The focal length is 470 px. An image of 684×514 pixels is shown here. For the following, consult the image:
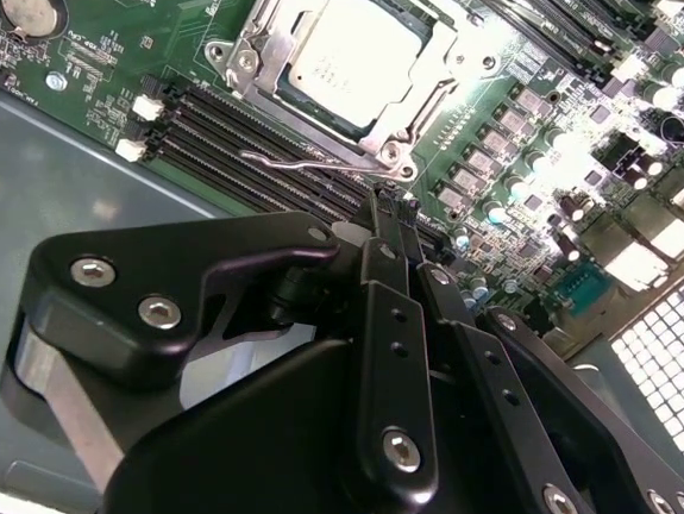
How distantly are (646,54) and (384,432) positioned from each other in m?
0.176

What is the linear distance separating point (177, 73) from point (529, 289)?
19.7 centimetres

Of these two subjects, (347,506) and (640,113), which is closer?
(347,506)

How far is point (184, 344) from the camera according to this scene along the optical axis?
71mm

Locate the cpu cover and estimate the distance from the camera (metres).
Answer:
(258,35), 0.178 metres

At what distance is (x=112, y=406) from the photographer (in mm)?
68

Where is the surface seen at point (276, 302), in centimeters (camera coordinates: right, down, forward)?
(-1.5, 1.1, 11.1)

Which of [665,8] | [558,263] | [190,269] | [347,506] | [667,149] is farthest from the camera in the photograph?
[558,263]

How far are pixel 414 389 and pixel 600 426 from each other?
0.142ft

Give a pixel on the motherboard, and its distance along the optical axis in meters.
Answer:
(529, 139), 0.202 meters

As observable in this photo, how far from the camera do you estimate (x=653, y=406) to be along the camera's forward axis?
7.21 inches

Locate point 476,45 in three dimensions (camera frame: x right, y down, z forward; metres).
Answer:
(0.053, -0.083, 0.180)

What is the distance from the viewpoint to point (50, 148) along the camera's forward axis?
19.9cm

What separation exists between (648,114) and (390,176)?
4.42 inches

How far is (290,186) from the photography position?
0.215 m

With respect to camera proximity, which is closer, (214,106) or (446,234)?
(214,106)

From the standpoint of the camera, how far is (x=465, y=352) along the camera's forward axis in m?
0.095

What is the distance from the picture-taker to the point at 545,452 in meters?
0.075

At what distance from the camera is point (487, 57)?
0.185 m
